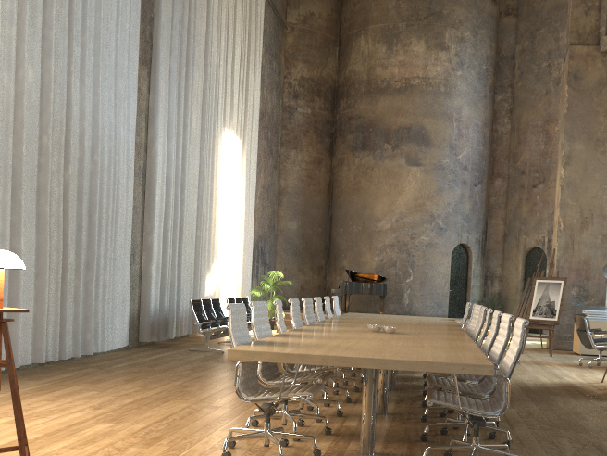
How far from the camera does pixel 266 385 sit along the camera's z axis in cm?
605

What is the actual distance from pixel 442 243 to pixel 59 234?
1596 centimetres

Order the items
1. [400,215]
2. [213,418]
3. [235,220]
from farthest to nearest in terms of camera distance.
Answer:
[400,215], [235,220], [213,418]

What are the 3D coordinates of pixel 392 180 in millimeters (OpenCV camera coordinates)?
(2669, -1402, 24503)

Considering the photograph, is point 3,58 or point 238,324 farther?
point 3,58

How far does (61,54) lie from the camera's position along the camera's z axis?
1021cm

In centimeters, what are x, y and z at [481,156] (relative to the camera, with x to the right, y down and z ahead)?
(549, -219, 2527)

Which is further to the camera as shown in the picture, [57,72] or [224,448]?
[57,72]

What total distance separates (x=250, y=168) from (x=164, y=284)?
6.90 m

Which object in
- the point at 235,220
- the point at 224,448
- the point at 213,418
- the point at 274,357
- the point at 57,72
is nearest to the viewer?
the point at 274,357

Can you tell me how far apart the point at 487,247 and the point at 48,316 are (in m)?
18.3

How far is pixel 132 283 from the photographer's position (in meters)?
13.1

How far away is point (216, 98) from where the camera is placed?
56.1 feet

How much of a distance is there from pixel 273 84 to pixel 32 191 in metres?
15.0

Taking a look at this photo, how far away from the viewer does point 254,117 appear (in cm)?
2082

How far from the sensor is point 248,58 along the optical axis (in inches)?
782

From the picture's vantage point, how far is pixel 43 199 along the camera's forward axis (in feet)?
31.8

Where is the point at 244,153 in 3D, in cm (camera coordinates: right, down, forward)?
(-139, -174, 1970)

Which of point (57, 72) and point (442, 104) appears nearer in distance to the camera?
point (57, 72)

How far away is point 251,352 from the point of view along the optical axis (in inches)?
192

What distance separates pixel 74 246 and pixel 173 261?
4052 millimetres

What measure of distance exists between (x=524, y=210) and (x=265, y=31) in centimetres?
933

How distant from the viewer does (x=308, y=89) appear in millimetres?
25780
